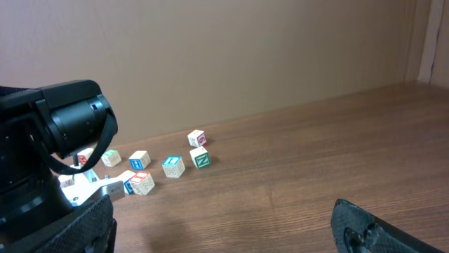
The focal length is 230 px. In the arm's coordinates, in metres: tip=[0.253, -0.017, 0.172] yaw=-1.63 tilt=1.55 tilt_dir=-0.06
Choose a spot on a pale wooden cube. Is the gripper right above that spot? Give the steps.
Pale wooden cube: at (141, 181)
Going straight down, the gripper lands: below the image
Error right in the image: about -0.183 m
Error up in the image: about 0.255 m
Image right, in the arm's axes = (cos(yaw), sin(yaw)) = (cos(-1.63), sin(-1.63)) = (-0.059, -0.998)
Image up, in the arm's axes = (-sin(yaw), cos(yaw)) = (0.998, -0.059)
Move = error right * image right + error up * image up = -0.183 * (-0.059, -0.998) + 0.255 * (0.998, -0.059) = (0.265, 0.168) m
Target = tip + move = (0.253, -0.017) + (0.265, 0.168) = (0.518, 0.151) m
Length of the move = sqrt(0.265^2 + 0.168^2) = 0.314 m
Lined up (within 0.02 m)? 0.314 >= 0.02, so no
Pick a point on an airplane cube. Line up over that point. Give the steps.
Airplane cube: at (173, 167)
Going straight down, the gripper lands: below the image
Error right in the image: about -0.130 m
Error up in the image: about 0.289 m
Image right, in the arm's axes = (cos(yaw), sin(yaw)) = (cos(-1.63), sin(-1.63)) = (-0.059, -0.998)
Image up, in the arm's axes = (-sin(yaw), cos(yaw)) = (0.998, -0.059)
Move = error right * image right + error up * image up = -0.130 * (-0.059, -0.998) + 0.289 * (0.998, -0.059) = (0.296, 0.113) m
Target = tip + move = (0.253, -0.017) + (0.296, 0.113) = (0.549, 0.096) m
Length of the move = sqrt(0.296^2 + 0.113^2) = 0.317 m
Already lined up (within 0.02 m)? 0.317 >= 0.02, so no
